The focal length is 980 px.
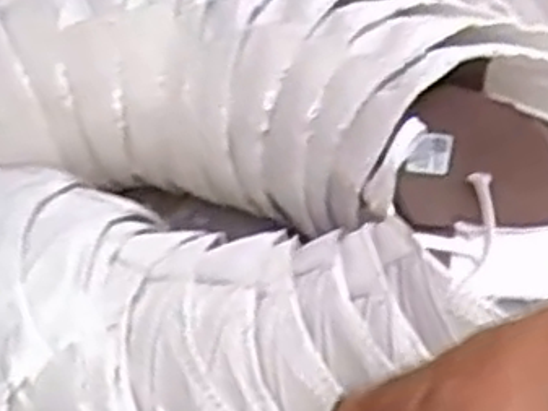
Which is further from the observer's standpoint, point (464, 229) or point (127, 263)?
point (464, 229)

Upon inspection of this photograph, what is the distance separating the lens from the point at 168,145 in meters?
0.605

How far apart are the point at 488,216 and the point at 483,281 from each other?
4.2cm

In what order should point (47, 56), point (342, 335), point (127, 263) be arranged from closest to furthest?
point (342, 335), point (127, 263), point (47, 56)

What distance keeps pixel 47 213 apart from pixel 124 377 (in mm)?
103

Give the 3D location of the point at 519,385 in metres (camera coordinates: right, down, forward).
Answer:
(0.065, 0.048, 0.254)

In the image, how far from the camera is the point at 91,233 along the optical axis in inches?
20.65

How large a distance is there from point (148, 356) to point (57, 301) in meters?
0.054

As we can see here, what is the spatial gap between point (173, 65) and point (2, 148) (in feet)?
0.354

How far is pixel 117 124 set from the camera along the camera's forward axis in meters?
0.601

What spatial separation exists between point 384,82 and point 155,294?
0.565ft

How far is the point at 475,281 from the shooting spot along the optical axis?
2.041ft

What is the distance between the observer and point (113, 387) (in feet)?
1.583

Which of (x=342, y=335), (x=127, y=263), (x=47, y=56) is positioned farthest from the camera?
(x=47, y=56)

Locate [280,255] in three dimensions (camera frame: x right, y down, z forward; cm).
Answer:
(0.4, 2.7, 51.6)

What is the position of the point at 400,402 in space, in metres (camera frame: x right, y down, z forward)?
(0.037, 0.058, 0.284)

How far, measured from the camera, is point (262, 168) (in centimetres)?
59.0

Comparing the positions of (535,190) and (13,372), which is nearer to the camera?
(13,372)

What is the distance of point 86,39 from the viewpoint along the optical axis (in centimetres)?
59.4

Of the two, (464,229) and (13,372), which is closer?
(13,372)

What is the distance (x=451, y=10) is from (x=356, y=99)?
103mm

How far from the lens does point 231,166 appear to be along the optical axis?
59.7 cm

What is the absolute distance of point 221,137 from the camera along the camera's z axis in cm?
59.3
